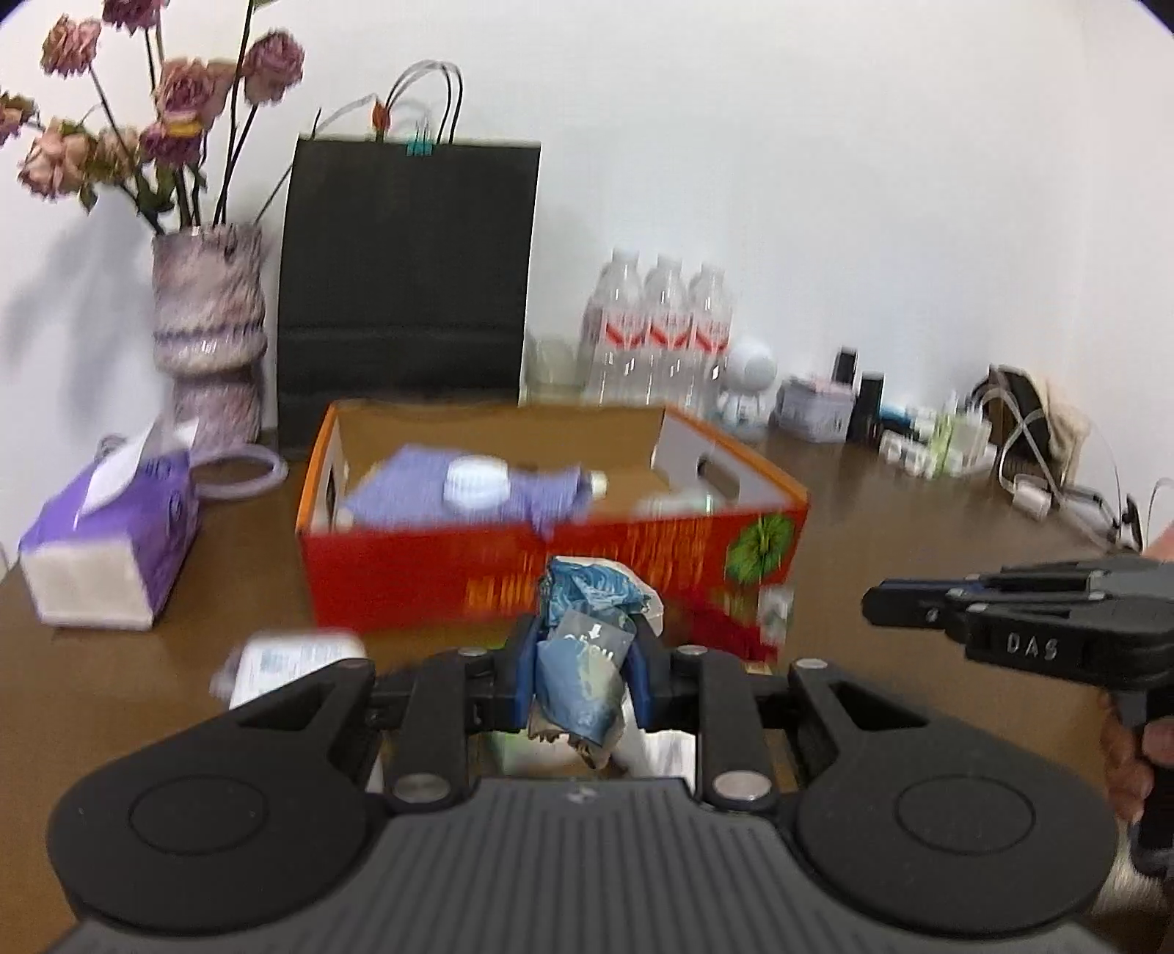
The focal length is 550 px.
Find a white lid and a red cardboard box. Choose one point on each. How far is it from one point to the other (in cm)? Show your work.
White lid: pixel (475, 481), depth ≈ 32.3 cm
Red cardboard box: pixel (368, 577), depth ≈ 27.6 cm
Difference in the image plane ≈ 7.3 cm
Depth difference = 32.3 - 27.6 = 4.7 cm
Distance = √(difference in the image plane² + depth difference²) = √(7.3² + 4.7²) = 8.7 cm
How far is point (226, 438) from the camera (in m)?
0.494
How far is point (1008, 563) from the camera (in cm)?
46.6
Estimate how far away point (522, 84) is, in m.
0.527
